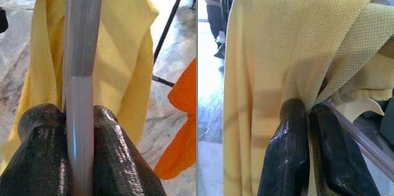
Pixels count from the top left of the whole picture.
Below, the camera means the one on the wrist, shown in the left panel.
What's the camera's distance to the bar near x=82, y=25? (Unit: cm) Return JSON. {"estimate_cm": 7.1}
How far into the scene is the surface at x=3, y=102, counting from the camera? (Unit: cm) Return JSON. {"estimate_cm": 104.4}
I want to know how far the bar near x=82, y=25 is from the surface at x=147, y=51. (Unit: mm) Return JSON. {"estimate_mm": 94}
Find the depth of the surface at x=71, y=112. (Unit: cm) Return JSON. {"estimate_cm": 7.1}
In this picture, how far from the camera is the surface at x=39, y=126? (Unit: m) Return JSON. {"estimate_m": 0.073}
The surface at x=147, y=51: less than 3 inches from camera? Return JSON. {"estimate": false}
